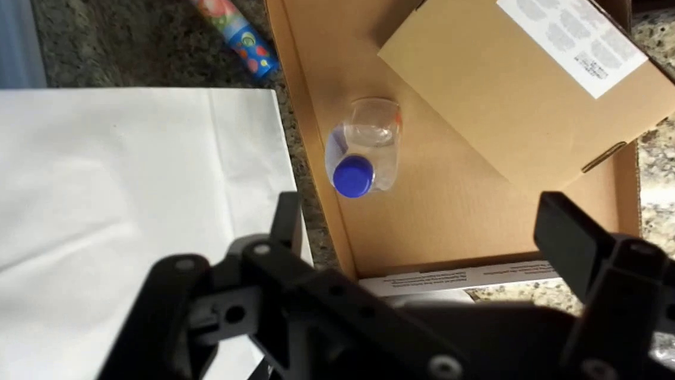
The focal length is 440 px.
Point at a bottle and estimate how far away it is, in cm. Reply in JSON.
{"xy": [367, 149], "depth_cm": 36.1}
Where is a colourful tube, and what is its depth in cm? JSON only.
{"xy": [219, 11], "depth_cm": 46.0}
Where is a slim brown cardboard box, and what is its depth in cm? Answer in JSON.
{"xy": [510, 84], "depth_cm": 41.7}
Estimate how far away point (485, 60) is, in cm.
41.7
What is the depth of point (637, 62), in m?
0.375
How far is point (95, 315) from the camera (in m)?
0.214
